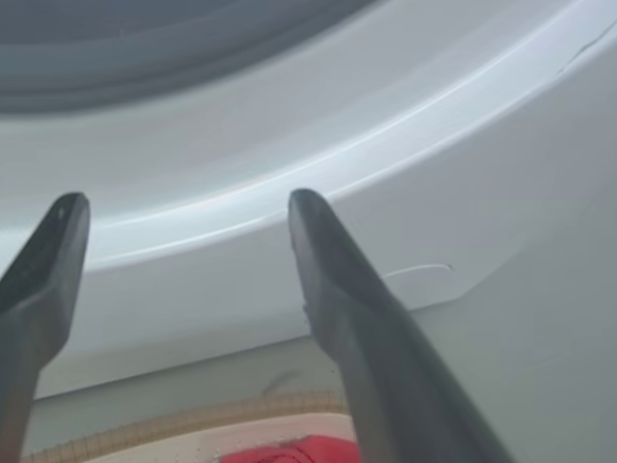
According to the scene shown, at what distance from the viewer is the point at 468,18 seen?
8.17 inches

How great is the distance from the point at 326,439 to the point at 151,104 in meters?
0.233

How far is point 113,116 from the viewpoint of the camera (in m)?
0.183

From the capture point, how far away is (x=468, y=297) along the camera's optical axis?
53.2 centimetres

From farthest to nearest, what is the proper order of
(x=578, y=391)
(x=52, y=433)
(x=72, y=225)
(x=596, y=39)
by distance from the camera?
1. (x=578, y=391)
2. (x=52, y=433)
3. (x=596, y=39)
4. (x=72, y=225)

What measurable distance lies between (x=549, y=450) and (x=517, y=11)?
15.17 inches

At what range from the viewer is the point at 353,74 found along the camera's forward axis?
8.39 inches

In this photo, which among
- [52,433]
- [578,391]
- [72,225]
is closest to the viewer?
[72,225]

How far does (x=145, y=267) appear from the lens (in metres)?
0.241

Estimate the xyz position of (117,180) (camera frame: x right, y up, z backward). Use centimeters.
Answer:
(-8.4, 2.1, -21.4)

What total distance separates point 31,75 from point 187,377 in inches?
12.39

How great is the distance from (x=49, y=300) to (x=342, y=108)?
0.557 ft

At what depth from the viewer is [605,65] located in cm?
23.0

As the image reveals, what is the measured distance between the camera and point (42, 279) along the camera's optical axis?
8.1cm

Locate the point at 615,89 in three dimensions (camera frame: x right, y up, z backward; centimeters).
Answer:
(13.5, 6.4, -25.2)

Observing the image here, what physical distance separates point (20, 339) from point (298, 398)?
23.8 cm

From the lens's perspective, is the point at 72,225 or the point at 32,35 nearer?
the point at 72,225

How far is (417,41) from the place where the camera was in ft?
0.688

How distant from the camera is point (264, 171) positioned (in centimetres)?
23.8

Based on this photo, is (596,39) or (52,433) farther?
(52,433)

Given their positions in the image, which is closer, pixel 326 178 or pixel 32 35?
pixel 32 35

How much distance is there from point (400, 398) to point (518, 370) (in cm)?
47.5

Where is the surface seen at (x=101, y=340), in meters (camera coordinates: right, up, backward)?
(-0.126, -0.068, -0.303)
